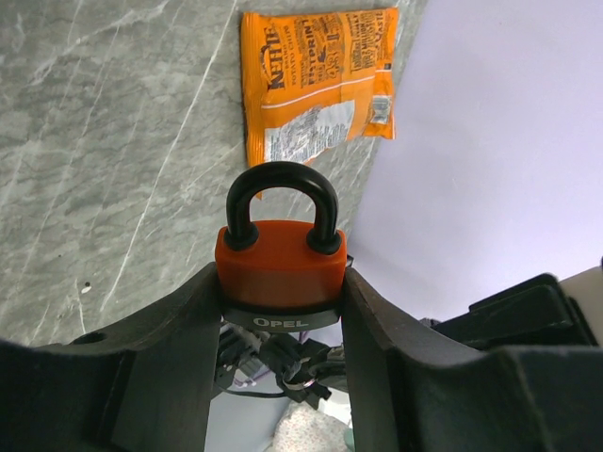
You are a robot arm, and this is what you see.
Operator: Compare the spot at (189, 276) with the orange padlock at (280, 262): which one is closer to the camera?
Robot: orange padlock at (280, 262)
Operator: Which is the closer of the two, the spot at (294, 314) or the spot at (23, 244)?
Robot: spot at (294, 314)
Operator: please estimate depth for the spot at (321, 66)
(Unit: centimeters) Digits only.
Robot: 37.8
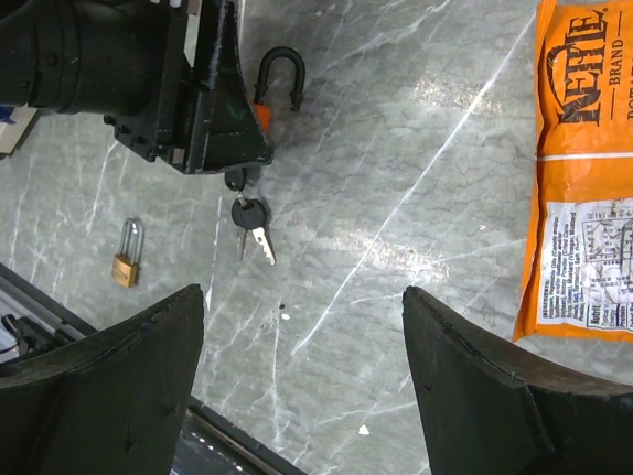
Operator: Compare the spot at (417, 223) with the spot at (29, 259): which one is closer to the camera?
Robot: spot at (417, 223)
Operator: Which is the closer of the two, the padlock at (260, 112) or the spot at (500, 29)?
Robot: spot at (500, 29)
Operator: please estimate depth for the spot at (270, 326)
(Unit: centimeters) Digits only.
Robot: 36.6
